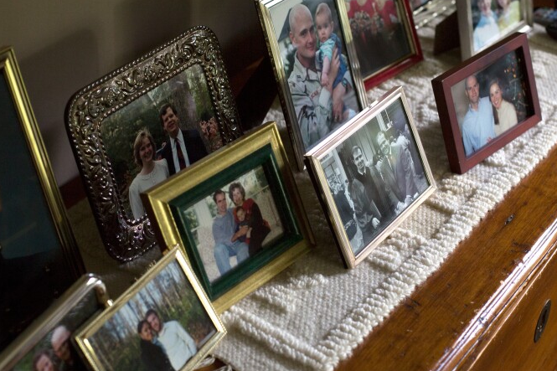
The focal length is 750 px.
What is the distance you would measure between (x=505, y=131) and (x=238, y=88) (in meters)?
0.35

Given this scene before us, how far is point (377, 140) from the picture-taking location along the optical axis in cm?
83

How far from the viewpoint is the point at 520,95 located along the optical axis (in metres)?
0.98

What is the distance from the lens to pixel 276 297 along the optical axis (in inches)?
29.8

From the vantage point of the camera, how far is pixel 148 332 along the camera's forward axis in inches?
25.5

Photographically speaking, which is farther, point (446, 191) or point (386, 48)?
point (386, 48)

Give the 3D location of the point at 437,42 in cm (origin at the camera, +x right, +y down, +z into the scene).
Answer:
(24, -22, 114)

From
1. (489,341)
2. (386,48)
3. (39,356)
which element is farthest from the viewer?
(386,48)

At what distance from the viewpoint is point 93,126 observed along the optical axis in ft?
2.38

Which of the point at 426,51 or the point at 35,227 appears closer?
the point at 35,227

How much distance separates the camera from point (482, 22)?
1.12m

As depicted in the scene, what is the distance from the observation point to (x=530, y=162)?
93cm

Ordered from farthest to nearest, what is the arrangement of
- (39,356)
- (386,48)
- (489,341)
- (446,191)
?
(386,48) → (446,191) → (489,341) → (39,356)

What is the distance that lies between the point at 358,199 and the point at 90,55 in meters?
0.35

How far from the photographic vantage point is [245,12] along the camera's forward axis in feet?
3.51

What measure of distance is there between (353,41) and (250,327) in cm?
43

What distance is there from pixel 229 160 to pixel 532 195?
0.38 m

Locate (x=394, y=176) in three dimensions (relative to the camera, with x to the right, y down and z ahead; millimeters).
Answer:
(130, -10, 840)

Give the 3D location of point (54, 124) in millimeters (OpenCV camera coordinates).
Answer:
(-260, -71, 871)

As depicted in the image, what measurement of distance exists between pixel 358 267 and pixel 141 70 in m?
0.30

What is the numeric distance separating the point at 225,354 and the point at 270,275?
0.34 ft

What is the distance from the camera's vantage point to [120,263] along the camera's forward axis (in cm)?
80

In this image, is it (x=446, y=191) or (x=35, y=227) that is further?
(x=446, y=191)
